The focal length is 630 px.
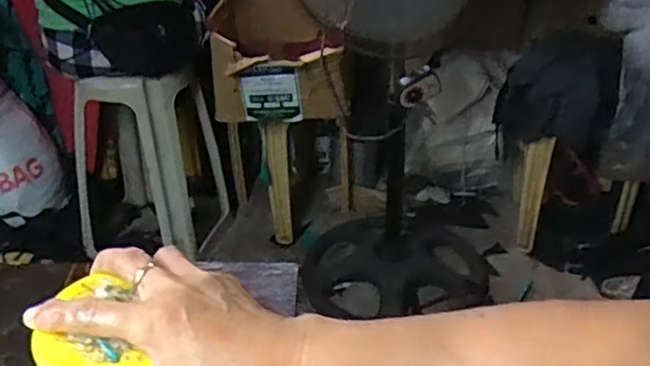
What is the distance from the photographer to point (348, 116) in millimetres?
1567

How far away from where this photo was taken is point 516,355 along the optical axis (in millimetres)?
336

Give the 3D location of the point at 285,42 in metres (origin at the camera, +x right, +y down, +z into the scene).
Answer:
(-0.113, -0.403, 1.801)

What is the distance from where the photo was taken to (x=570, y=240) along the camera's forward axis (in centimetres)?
169.3

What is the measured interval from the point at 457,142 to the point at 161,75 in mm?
834

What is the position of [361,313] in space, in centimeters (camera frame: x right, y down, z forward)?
(9.1, 32.7, 158.2)

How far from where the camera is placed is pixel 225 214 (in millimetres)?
1939

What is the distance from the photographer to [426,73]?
131.4 centimetres

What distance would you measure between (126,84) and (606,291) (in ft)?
4.149

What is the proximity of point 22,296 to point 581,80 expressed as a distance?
124.2cm

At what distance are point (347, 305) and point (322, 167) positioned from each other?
0.667 meters

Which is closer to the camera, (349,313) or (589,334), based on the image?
(589,334)

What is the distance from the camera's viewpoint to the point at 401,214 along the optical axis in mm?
1889

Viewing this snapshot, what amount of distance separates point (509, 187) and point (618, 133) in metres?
0.522

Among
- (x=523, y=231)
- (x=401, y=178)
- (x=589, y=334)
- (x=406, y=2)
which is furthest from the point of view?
(x=401, y=178)

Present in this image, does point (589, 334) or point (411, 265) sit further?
point (411, 265)

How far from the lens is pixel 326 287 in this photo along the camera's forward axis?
63.12 inches

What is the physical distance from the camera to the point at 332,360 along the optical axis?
0.338 metres

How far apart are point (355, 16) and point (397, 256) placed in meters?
0.633

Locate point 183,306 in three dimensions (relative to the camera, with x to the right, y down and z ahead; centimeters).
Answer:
(-7.8, 6.8, 34.4)

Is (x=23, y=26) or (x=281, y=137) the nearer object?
(x=281, y=137)

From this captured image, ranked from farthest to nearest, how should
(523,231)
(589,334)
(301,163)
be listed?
(301,163) → (523,231) → (589,334)

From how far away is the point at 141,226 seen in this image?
1.883 metres
